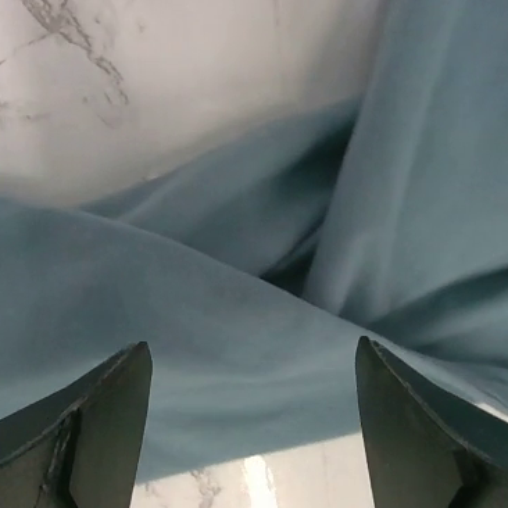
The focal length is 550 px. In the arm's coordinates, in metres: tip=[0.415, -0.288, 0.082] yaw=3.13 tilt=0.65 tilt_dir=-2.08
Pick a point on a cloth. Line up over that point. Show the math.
Cloth: at (485, 217)
Going straight down, the gripper lands at: (221, 321)
Gap right in the image ≈ 0.112 m
Gap up in the image ≈ 0.023 m
Image right, in the arm's axes = (cos(yaw), sin(yaw)) = (cos(3.13), sin(3.13)) = (-1.000, 0.012)
Image up, in the arm's axes = (-sin(yaw), cos(yaw)) = (-0.012, -1.000)
Move = gap right × image right + gap up × image up = 0.112 × (-1.000, 0.012) + 0.023 × (-0.012, -1.000) = (-0.112, -0.022) m
Goal = tip + move = (0.415, -0.288) + (-0.112, -0.022) = (0.303, -0.310) m
Distance to move = √((-0.112)² + (-0.022)²) = 0.114 m
Lined up before the move (within 0.02 m)? 0.114 ≥ 0.02, so no
